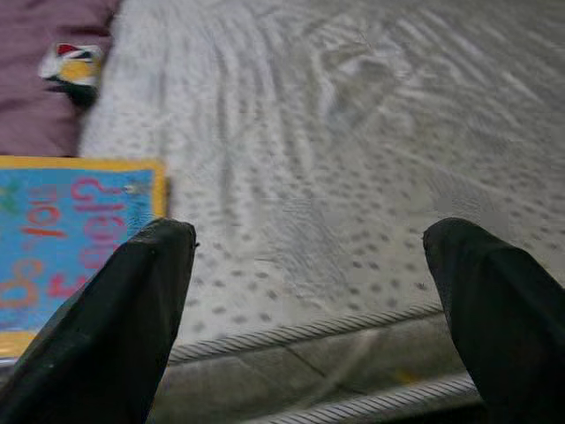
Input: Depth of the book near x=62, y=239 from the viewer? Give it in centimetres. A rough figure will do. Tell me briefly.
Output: Estimated at 27 cm.
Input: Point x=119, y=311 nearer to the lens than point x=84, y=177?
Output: yep
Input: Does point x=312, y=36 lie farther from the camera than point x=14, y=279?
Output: yep
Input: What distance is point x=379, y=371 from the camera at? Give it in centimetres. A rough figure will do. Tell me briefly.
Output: Roughly 26 cm from the viewpoint.
